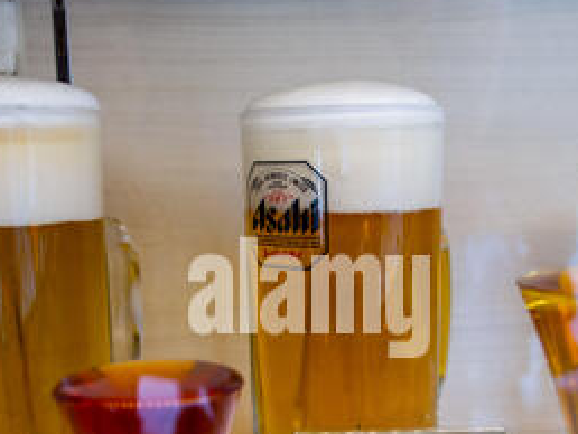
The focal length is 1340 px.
**Question:** I'm trying to figure out if the spot at pixel (25,282) or the spot at pixel (59,52) is closer to the camera. Which?
**Answer:** The spot at pixel (25,282)

**Question:** Compute the depth of the mug handle located at (444,305) in camera coordinates.
**Answer:** 57.6 centimeters

**Question:** What distance separates the spot at pixel (366,27) from the camera?
**Answer:** 62.5 centimeters

**Question:** What's the depth to the spot at pixel (222,329)?
**Answer:** 63.1 centimeters

**Question:** Please estimate how far the mug handle located at (444,305) lies from the spot at pixel (222,329).
**Answer:** 11.4 centimeters

